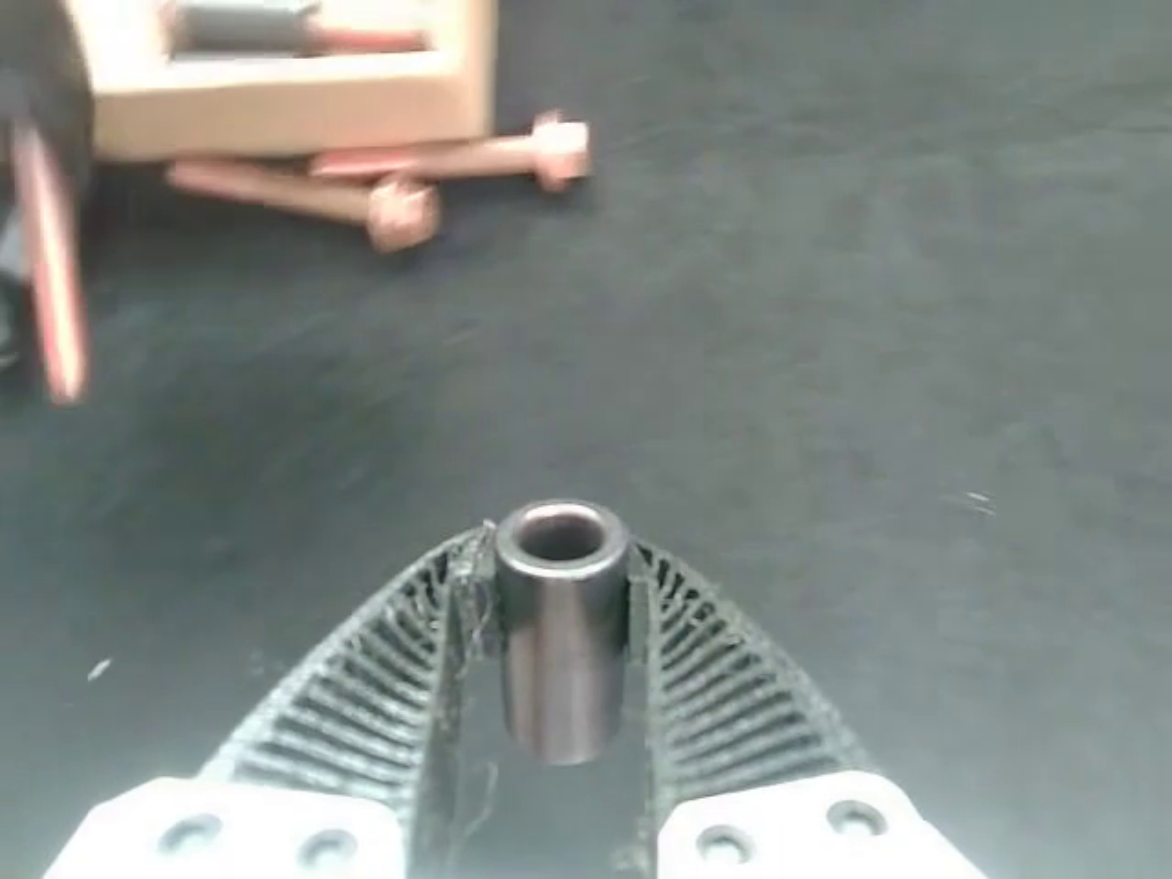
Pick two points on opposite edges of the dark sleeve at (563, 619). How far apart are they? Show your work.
Actual span ~ 4.2 cm
Opposite edges: (563, 500), (563, 764)
Span in the image = 764 - 500 = 264 px
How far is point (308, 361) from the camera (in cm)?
23.9
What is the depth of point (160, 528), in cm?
23.6
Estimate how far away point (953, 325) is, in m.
0.224
